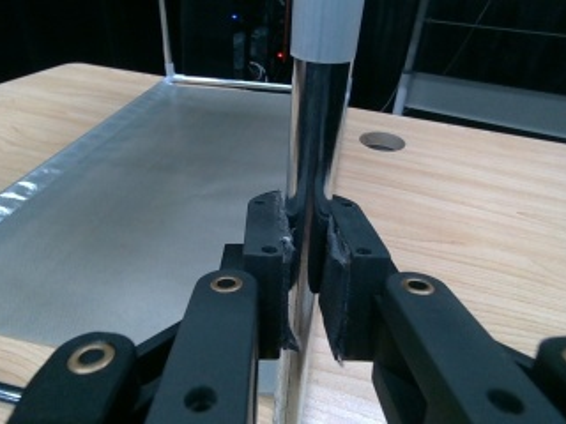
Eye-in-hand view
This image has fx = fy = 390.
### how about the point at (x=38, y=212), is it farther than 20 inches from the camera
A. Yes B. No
B

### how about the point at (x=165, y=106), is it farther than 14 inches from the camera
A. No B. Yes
B

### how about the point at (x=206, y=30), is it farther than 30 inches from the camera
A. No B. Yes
B

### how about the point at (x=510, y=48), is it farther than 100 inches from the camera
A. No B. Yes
A

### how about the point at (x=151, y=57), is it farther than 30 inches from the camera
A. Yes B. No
A

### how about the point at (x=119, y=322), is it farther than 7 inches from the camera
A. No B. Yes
B

